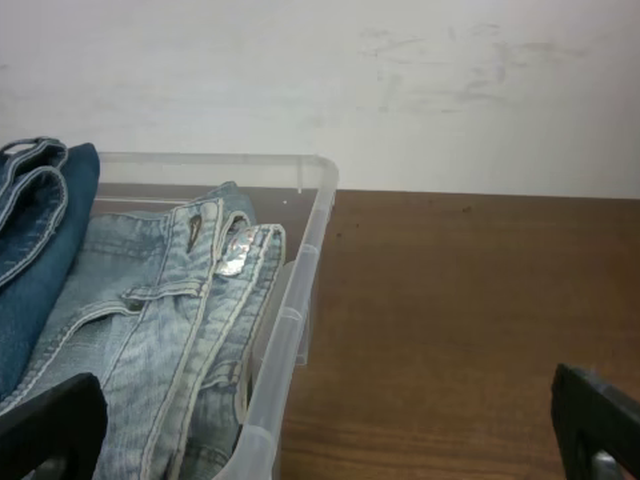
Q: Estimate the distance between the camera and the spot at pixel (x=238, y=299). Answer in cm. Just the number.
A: 24.5
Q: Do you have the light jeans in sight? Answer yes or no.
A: Yes.
